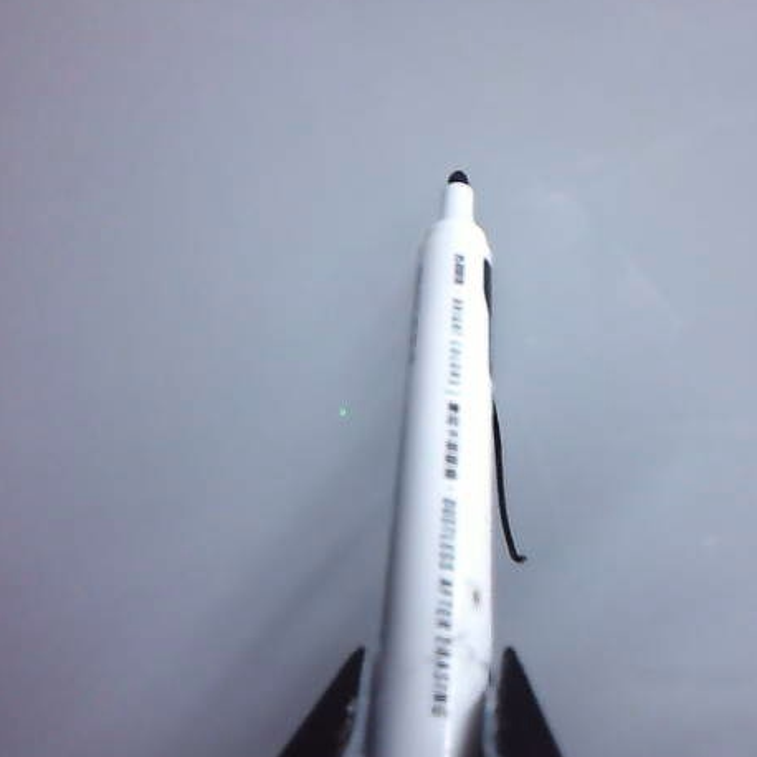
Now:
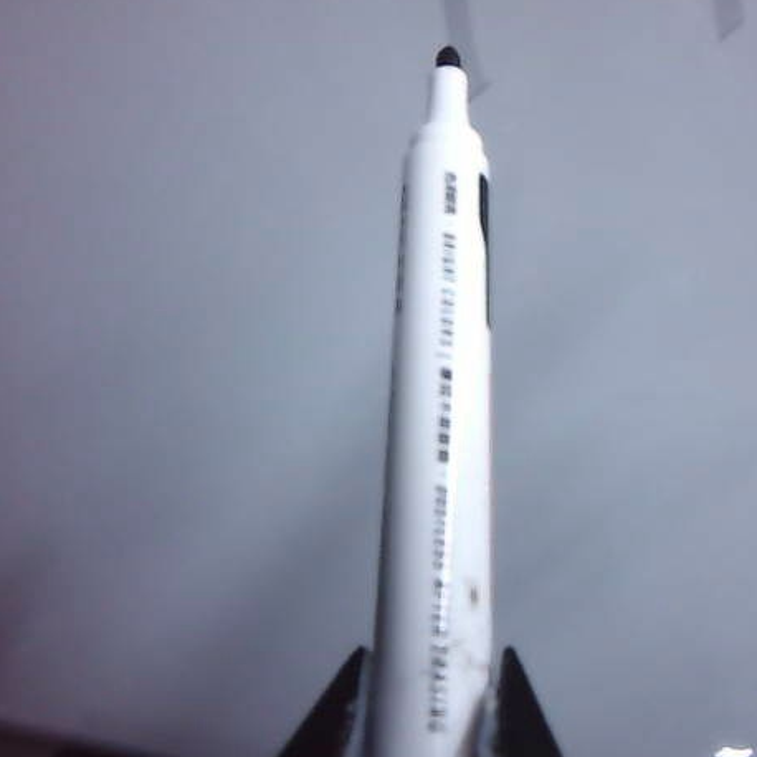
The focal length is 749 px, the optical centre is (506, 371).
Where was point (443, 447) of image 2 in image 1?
moved
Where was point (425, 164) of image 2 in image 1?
moved
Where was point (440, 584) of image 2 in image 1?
moved
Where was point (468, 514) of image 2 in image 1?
moved
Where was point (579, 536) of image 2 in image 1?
out of view
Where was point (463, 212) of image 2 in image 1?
moved
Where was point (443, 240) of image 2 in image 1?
moved
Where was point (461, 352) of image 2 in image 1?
moved
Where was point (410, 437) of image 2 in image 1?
moved
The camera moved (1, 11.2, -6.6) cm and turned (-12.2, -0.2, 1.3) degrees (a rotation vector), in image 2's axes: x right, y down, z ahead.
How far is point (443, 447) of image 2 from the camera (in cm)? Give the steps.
Match in image 1: it moved, so can't triangulate
Depth by eye ≈ 9.5 cm
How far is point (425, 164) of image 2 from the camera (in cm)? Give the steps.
Match in image 1: it moved, so can't triangulate
Depth by eye ≈ 11.3 cm
